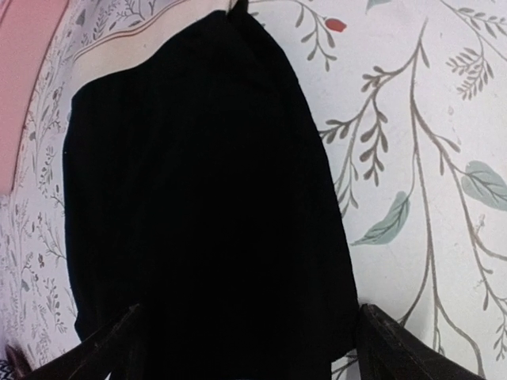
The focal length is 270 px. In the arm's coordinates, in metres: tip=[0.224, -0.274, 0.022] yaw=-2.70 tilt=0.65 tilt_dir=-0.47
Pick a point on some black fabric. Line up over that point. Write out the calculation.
Black fabric: at (203, 218)
Where the gripper would land: (267, 309)
Offset right in the image ≈ -0.031 m
Offset up in the image ≈ 0.039 m
Image right, in the arm's axes = (cos(yaw), sin(yaw)) = (cos(-2.70), sin(-2.70)) = (-0.904, -0.427)
Image up, in the arm's axes = (-sin(yaw), cos(yaw)) = (0.427, -0.904)
Move = offset right × image right + offset up × image up = -0.031 × (-0.904, -0.427) + 0.039 × (0.427, -0.904) = (0.045, -0.022) m
Goal = tip + move = (0.224, -0.274) + (0.045, -0.022) = (0.269, -0.296) m
Length of the move = √(0.045² + (-0.022)²) = 0.050 m
Lined up before moving (within 0.02 m)? 0.050 ≥ 0.02, so no
